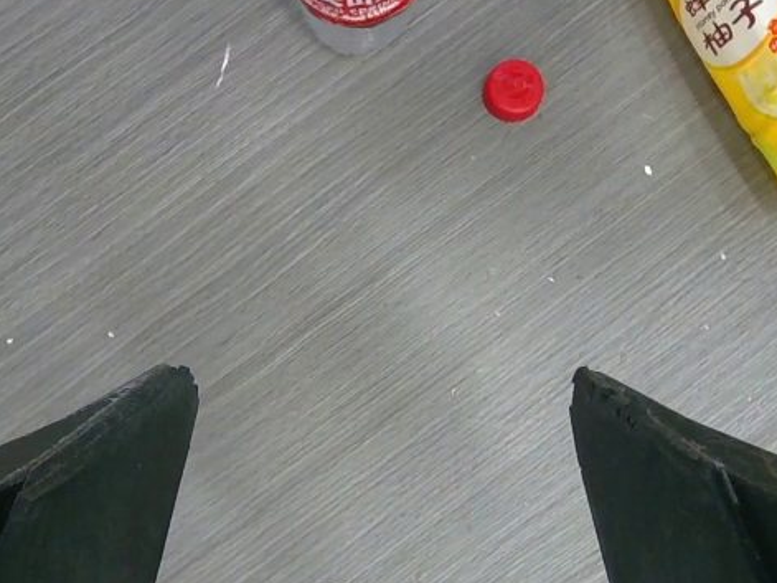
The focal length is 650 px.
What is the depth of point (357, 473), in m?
0.344
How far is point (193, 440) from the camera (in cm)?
34.5
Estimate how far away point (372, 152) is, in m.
0.352
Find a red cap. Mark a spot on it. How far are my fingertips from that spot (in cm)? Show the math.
Where the fingertips would meet: pixel (381, 382), depth ≈ 14.9 cm
Red cap: pixel (513, 91), depth ≈ 34.2 cm
Forward = object depth - fingertip depth = 34.2 - 14.9 = 19.3 cm
Right of the fingertips ≈ 6.6 cm
Down from the fingertips ≈ -13.0 cm
Distance = √(forward² + right² + down²) = √(19.3² + 6.6² + (-13.0)²) = 24.2 cm
